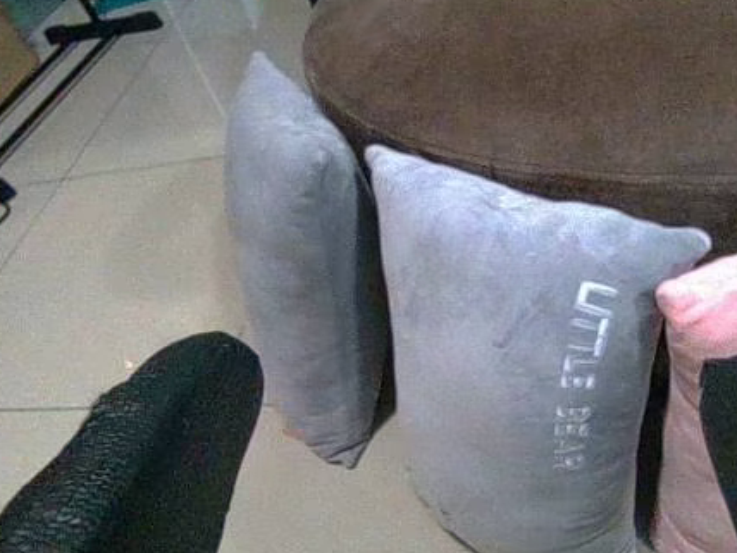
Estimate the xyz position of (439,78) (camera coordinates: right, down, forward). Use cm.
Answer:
(6.0, -16.4, 59.0)

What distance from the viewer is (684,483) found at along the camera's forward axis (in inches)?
20.92

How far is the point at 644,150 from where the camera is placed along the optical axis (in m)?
0.49

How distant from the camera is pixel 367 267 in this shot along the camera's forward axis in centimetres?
68.2

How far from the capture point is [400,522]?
75.4 cm

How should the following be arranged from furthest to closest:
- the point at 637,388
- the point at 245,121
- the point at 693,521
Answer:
the point at 245,121 > the point at 693,521 > the point at 637,388

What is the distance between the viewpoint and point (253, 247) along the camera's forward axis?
67.5 cm

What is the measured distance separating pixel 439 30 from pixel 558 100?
147 mm

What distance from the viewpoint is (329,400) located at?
2.502 ft

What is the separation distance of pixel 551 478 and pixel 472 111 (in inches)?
11.54

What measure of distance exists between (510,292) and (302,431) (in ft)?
1.39

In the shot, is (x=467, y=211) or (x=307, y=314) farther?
(x=307, y=314)

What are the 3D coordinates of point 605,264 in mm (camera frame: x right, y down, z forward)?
(149, -8, 431)

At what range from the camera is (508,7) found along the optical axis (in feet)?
1.95

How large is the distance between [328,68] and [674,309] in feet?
1.41

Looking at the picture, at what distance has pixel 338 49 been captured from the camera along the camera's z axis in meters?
0.70

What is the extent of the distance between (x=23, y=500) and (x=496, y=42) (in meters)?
0.57

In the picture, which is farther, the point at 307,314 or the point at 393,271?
the point at 307,314

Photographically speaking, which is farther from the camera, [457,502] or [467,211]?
[457,502]

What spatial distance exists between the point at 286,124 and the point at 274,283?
149 mm

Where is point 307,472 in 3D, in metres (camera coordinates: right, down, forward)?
(-0.072, 0.236, 0.837)

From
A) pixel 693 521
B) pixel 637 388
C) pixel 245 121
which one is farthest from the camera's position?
pixel 245 121

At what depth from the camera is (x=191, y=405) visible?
0.08 meters
